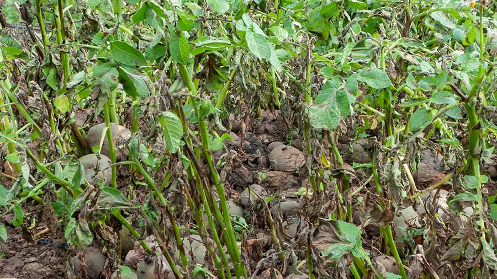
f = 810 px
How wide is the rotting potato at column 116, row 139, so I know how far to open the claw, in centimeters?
approximately 7.6 centimeters
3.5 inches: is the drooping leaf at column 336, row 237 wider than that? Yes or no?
no
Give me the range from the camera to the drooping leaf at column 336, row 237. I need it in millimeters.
approximately 1232 millimeters
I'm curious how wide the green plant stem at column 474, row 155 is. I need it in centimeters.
approximately 1.4 centimeters
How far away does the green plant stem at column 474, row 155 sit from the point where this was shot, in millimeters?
approximately 1308 millimeters
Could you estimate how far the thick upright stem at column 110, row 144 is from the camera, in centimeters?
approximately 151.1 centimeters
